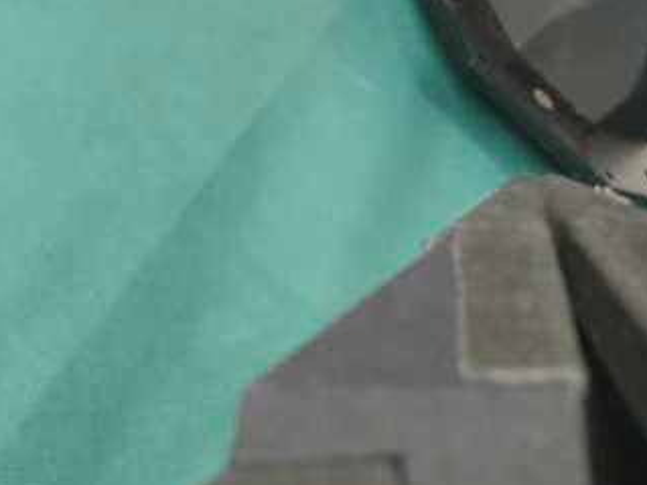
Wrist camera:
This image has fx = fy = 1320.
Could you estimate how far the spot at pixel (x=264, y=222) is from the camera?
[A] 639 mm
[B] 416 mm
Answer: [B] 416 mm
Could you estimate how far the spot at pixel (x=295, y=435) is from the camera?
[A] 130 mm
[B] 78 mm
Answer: [B] 78 mm
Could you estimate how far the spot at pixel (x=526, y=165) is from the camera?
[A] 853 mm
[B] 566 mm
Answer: [B] 566 mm
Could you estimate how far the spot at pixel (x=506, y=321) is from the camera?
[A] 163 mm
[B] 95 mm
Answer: [B] 95 mm
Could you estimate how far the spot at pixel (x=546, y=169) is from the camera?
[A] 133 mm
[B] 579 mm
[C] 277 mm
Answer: [B] 579 mm
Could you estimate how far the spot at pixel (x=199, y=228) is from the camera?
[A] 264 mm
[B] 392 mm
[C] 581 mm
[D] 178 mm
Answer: [B] 392 mm
